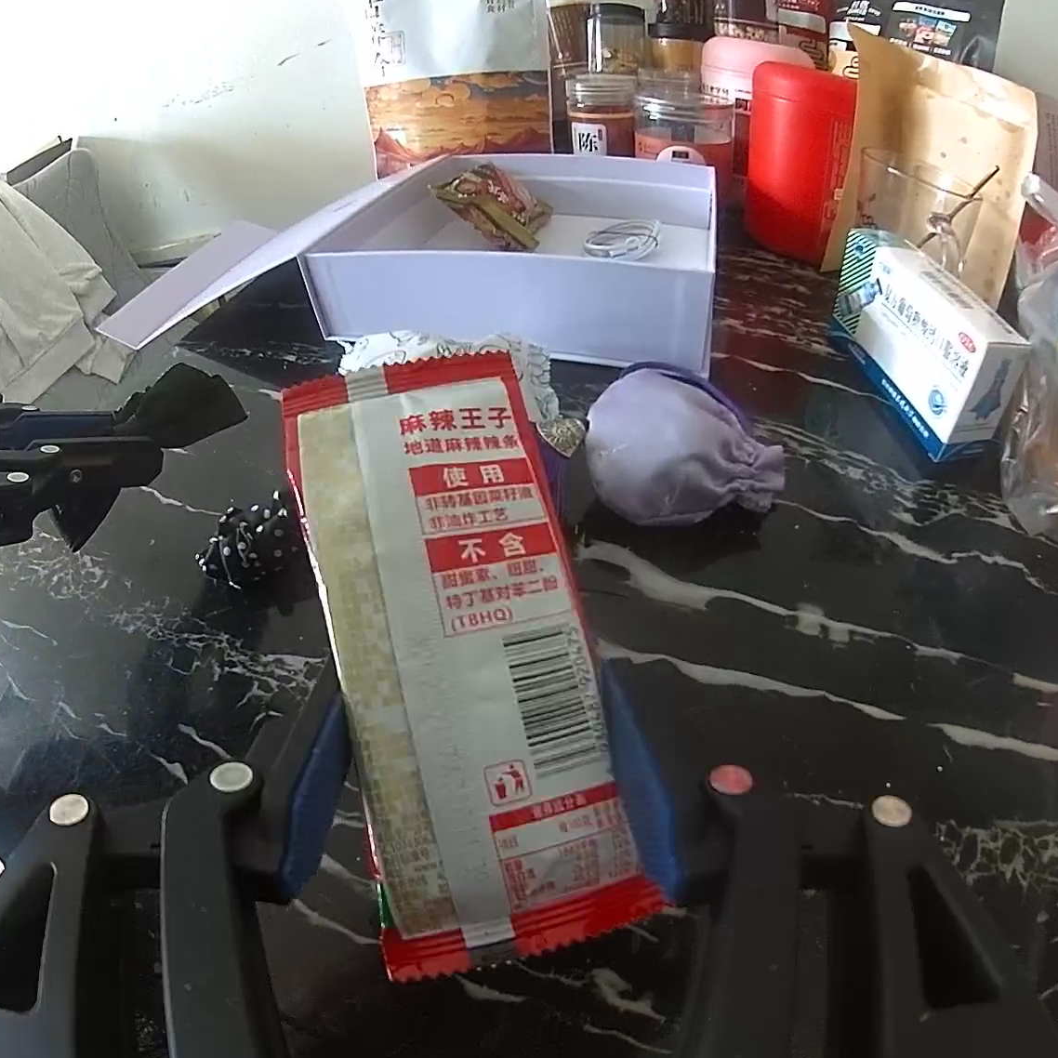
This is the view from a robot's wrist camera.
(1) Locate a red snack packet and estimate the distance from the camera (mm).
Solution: (464, 616), 111 mm
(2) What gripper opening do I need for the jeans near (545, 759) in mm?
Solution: Jeans not visible
